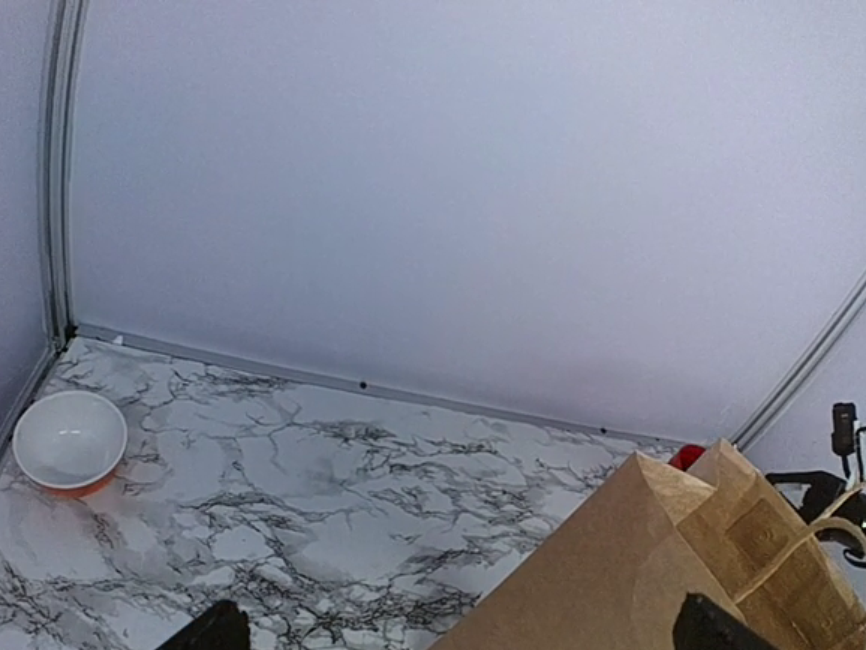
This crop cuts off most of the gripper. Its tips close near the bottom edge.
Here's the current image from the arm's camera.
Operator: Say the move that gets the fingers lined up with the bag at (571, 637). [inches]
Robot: 2.6 inches to the right, 6.3 inches down.
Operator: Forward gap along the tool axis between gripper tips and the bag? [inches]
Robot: 4.3 inches.
